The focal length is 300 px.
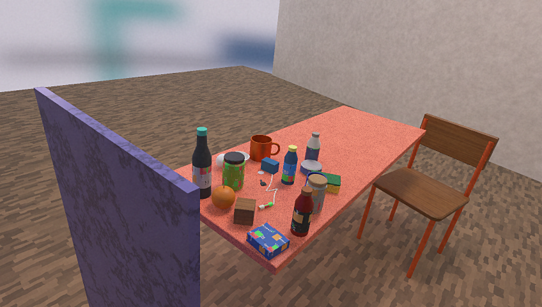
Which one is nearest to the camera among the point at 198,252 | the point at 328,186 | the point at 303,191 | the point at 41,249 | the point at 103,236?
the point at 198,252

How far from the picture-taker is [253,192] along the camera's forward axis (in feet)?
3.36

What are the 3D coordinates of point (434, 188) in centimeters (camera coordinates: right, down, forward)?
(101.4, 21.6, 185.1)

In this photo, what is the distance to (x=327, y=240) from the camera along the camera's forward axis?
200.0cm

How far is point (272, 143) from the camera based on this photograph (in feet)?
4.01

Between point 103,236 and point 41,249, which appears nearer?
point 103,236

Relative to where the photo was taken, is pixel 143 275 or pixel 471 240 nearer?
pixel 143 275

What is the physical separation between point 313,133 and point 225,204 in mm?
480

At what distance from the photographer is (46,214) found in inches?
76.55

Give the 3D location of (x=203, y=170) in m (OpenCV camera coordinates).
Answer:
(-0.206, 0.052, 0.912)

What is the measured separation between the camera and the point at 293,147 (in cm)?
103.9

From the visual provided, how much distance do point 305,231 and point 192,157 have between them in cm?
40.1

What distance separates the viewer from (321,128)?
5.379ft

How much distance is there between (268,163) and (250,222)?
1.057ft

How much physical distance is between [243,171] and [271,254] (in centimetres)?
32.5

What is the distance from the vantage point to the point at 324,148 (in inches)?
55.51

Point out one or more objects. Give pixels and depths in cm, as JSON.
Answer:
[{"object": "can", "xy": [310, 166], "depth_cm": 115.7}, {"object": "bottle", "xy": [202, 164], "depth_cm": 90.2}, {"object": "block", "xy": [270, 165], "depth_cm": 113.6}, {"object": "cube", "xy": [244, 212], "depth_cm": 84.6}]

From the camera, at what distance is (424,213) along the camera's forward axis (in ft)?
5.30
